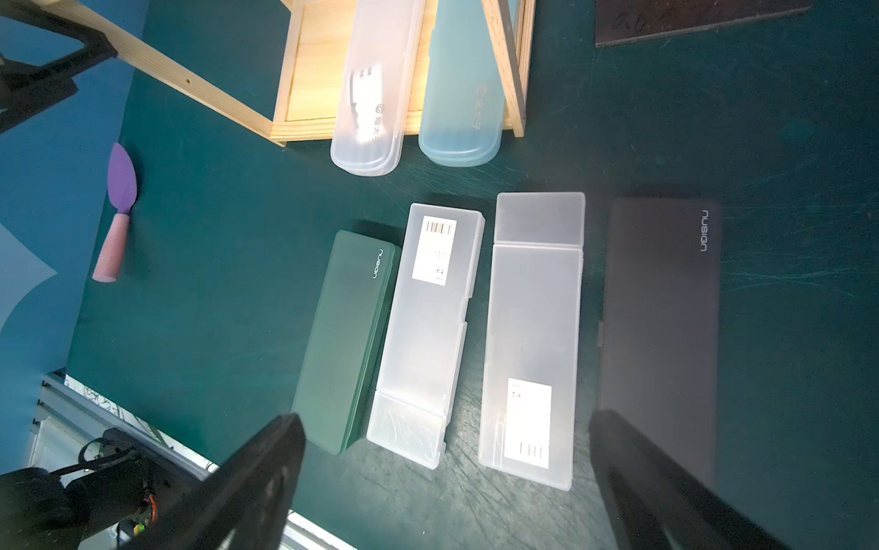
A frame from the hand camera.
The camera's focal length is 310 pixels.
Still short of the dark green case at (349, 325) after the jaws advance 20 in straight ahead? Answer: no
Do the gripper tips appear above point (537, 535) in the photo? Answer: yes
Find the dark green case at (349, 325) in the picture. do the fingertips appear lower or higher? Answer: lower
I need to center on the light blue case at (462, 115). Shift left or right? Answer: right
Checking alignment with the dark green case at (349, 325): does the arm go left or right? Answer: left
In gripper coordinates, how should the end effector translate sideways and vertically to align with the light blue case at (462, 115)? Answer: 1.9 cm right, then 7.6 cm up
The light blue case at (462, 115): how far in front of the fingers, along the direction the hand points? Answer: 23.8 cm
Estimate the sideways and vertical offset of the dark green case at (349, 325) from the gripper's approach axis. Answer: 9.1 cm left, then 10.2 cm down
